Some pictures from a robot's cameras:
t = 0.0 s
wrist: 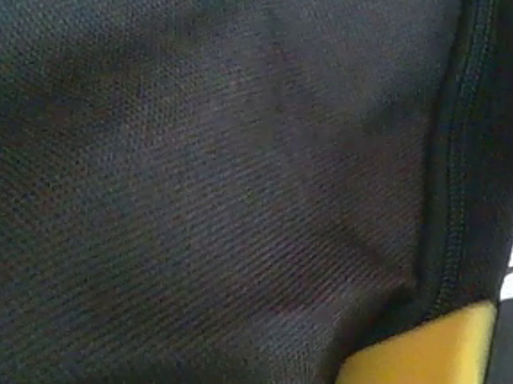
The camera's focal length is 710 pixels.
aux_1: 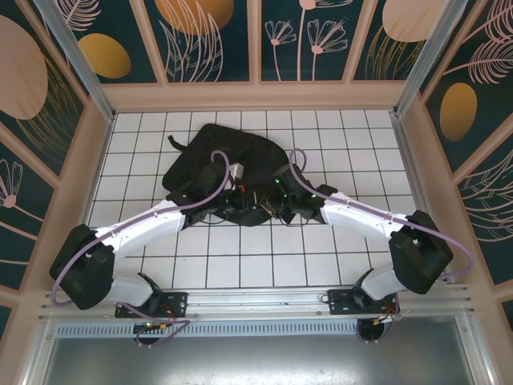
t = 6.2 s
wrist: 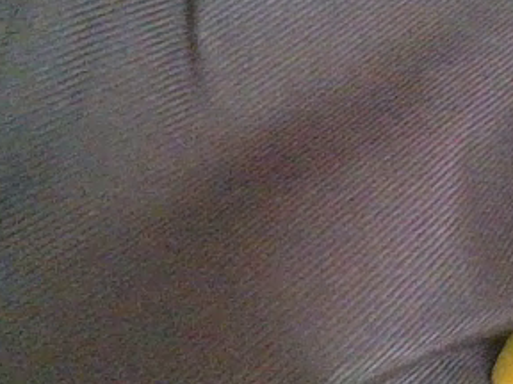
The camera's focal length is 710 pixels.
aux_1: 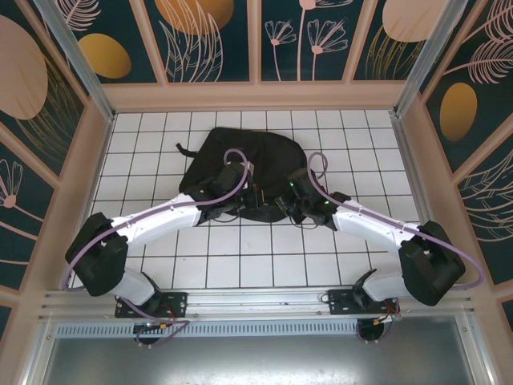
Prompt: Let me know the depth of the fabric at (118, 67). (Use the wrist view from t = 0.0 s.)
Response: Close to 4.9 inches.

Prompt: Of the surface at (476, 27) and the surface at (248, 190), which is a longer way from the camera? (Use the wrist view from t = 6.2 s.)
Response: The surface at (476, 27) is more distant.

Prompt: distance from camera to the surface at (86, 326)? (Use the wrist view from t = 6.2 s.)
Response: 5.0 inches, roughly.

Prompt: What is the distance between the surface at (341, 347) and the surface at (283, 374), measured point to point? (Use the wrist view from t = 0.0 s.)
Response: About 0.6 inches.

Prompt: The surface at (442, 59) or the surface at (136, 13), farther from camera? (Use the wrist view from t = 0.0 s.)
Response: I think the surface at (442, 59).

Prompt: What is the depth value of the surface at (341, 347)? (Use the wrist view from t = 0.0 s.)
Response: Its depth is about 5.5 inches.

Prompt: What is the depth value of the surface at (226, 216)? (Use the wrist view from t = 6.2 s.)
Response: Its depth is about 5.5 inches.

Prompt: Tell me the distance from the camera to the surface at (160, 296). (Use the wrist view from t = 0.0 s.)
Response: Roughly 4.8 inches from the viewpoint.

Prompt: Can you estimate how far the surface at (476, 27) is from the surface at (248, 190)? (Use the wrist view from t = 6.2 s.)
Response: I get 2.8 inches.

